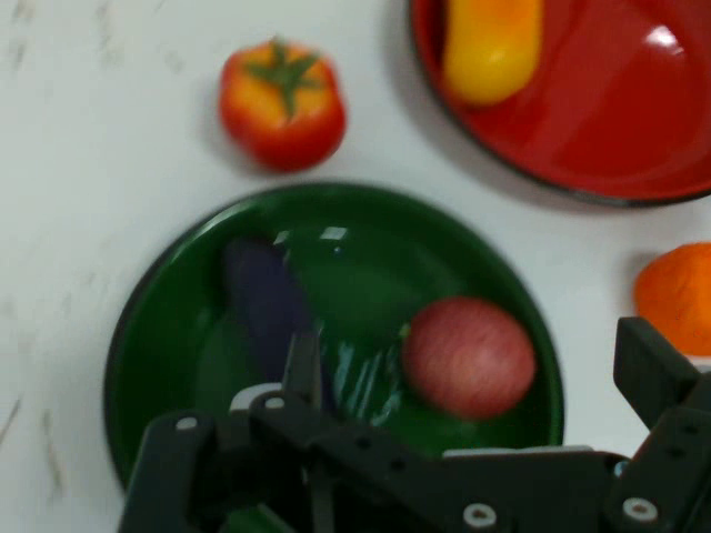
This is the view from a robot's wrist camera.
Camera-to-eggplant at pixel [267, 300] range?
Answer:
Somewhere near 0.325 metres.
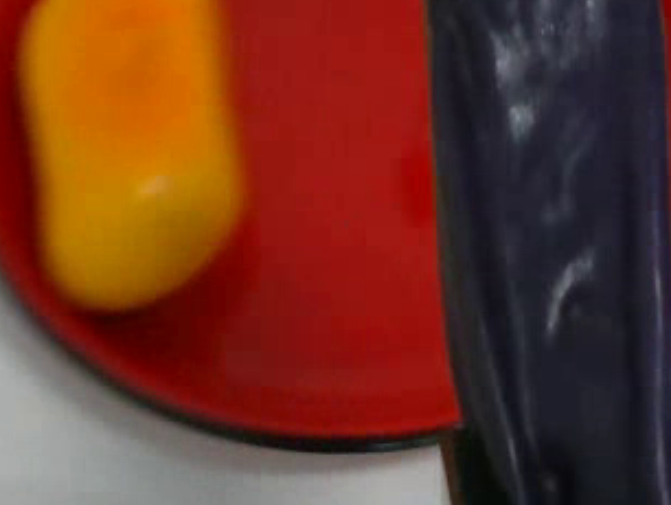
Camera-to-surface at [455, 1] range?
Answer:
Somewhere near 0.172 metres.
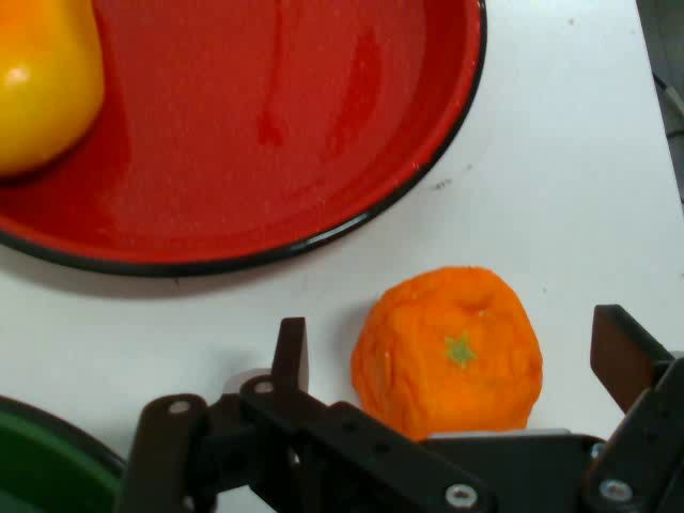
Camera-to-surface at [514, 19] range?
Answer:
Somewhere near 0.314 metres.
